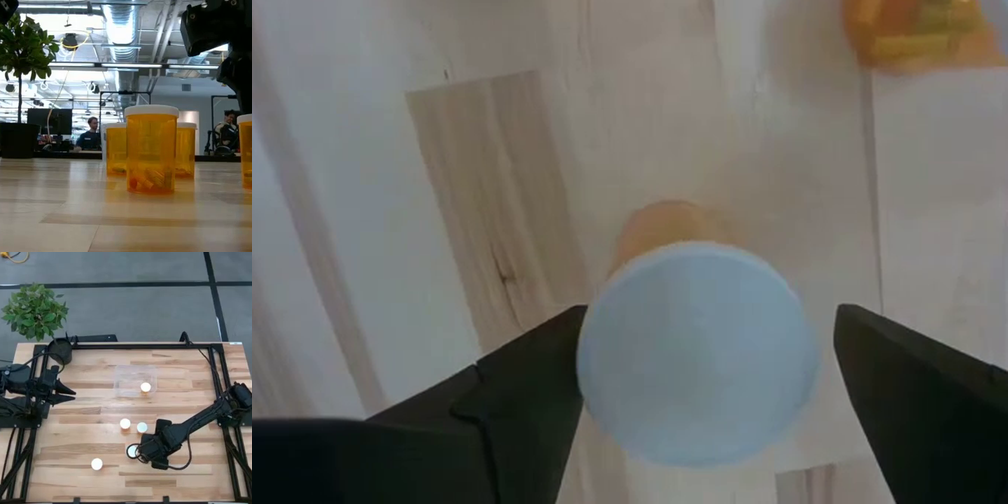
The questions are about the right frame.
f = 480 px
Tell me the width of the white cap at (696, 352) in the real world. Report lengths in centimeters.
=> around 4.4 centimetres
